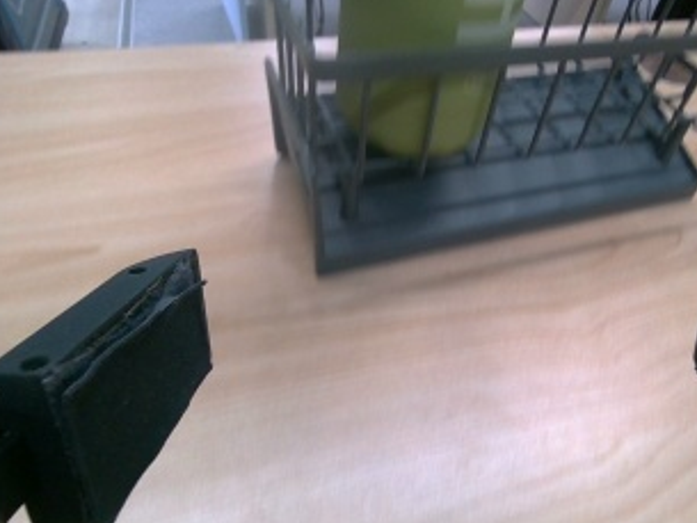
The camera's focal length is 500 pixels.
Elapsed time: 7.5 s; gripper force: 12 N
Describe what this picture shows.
A dark slatted basket holding a green object sits on a light wood-grain surface, with a black gripper finger at the lower left.
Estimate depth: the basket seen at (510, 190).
248 mm
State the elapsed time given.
7.5 s
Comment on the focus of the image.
The image is rather blurry, with soft detail on the basket and its contents.
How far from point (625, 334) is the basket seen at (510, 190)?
89 mm
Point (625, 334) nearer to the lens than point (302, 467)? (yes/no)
No
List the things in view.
A dark basket, a green object inside it, a light wooden surface and a black gripper finger.
